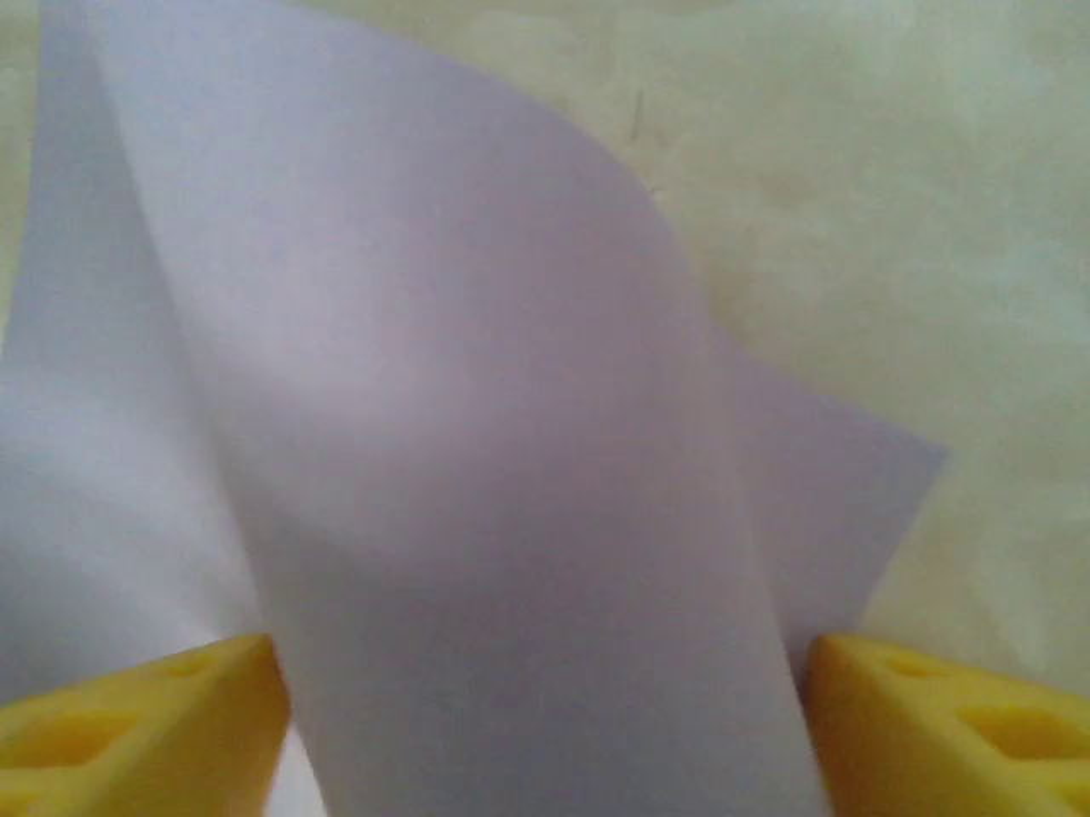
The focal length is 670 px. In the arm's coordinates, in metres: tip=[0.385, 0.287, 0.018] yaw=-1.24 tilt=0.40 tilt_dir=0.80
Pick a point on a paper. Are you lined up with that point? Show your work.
Paper: at (489, 463)
Spot straight below the gripper: (549, 668)
Offset right in the picture: about -0.008 m
Offset up in the picture: about 0.029 m
Picture right, in the arm's axes = (cos(yaw), sin(yaw)) = (cos(-1.24), sin(-1.24)) = (0.325, -0.946)
Picture up, in the arm's axes = (-sin(yaw), cos(yaw)) = (0.946, 0.325)
Move = offset right * picture right + offset up * picture up = -0.008 * (0.325, -0.946) + 0.029 * (0.946, 0.325) = (0.025, 0.017) m
Goal = tip + move = (0.385, 0.287) + (0.025, 0.017) = (0.410, 0.304) m
Length of the move = sqrt(0.025^2 + 0.017^2) = 0.030 m
Lined up (within 0.02 m)? 0.030 >= 0.02, so no
